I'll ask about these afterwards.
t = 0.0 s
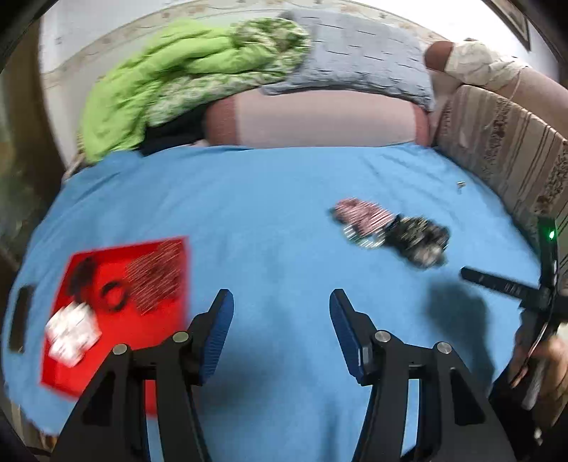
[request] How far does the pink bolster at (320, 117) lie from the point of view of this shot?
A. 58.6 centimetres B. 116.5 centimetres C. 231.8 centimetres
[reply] A
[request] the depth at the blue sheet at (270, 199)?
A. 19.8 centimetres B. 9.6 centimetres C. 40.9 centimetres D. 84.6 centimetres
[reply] C
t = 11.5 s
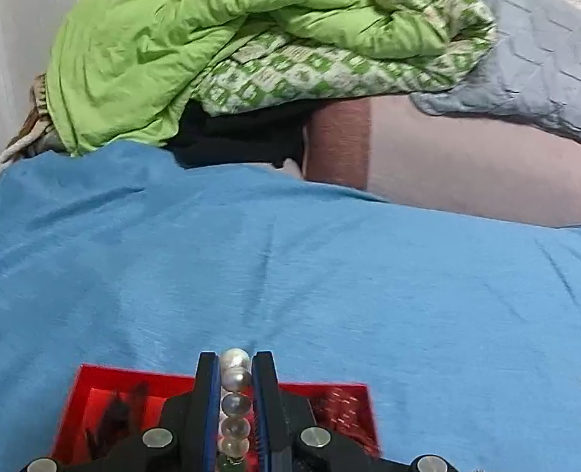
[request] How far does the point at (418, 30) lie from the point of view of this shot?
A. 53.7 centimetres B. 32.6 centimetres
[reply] A
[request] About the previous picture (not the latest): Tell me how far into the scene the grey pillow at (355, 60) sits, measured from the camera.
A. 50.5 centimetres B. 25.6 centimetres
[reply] A
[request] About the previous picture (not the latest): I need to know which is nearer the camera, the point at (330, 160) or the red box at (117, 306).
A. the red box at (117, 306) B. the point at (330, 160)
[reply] A
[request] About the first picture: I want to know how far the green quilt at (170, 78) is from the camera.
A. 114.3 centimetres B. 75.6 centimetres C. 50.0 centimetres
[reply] C
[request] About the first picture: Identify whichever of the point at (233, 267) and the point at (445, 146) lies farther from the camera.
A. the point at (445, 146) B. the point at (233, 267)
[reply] A
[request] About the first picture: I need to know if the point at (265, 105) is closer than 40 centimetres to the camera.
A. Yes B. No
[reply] B
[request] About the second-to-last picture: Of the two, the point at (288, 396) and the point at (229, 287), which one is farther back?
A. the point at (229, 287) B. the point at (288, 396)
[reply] A
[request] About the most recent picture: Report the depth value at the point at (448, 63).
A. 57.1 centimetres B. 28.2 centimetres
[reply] A
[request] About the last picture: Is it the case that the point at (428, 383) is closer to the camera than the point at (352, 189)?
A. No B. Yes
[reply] B
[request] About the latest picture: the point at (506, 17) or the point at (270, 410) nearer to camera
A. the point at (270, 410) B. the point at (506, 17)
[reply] A
